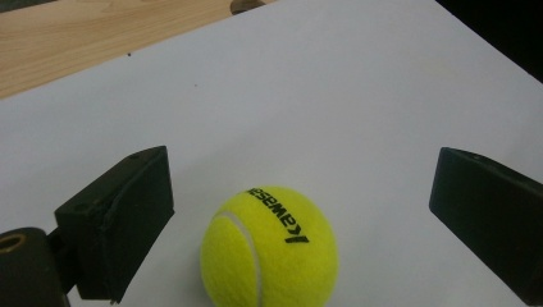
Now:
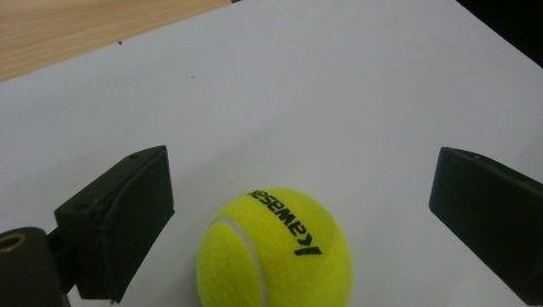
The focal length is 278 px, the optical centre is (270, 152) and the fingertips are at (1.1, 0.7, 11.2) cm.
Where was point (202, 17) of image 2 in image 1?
[204, 29]
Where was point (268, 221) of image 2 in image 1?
[263, 214]
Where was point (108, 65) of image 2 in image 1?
[118, 76]
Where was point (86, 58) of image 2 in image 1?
[98, 69]
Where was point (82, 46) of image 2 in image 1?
[94, 57]
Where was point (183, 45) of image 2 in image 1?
[186, 56]
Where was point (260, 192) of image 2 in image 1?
[256, 189]
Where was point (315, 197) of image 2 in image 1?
[309, 196]
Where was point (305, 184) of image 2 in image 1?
[299, 184]
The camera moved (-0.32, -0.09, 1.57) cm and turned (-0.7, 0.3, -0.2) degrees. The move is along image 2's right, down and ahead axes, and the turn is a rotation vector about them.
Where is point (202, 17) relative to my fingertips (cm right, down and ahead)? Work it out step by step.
Match in image 1: (204, 29)
Lens distortion: small
Corrected for the turn = (204, 29) rotated by (0.7, -0.3, 0.2) degrees = (203, 25)
Shift in y = 25 - 17 = 8 px, too small to triangulate
Depth: about 22.9 cm
Right of the camera: about -5.6 cm
Down from the camera: about -11.3 cm
Offset = (right, down, depth) - fingertips = (-5.6, -11.3, 22.9) - (1.1, 0.7, 11.2) = (-6.7, -12.0, 11.7) cm
Would the fingertips close on that exact spot? no
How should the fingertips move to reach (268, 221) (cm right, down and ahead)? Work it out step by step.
Match in image 1: (263, 214)
Lens distortion: small, but the point shifts too little to triangulate reliably
Depth: about 10.4 cm
Right of the camera = (x - centre x) * depth / focal length = (268 - 270) * 10.4 / 278 = -0.1 cm
Down from the camera = (y - centre y) * depth / focal length = (221 - 152) * 10.4 / 278 = 2.6 cm
Offset = (right, down, depth) - fingertips = (-0.1, 2.6, 10.4) - (1.1, 0.7, 11.2) = (-1.2, 1.9, -0.8) cm
Would the fingertips close on that exact spot? maybe
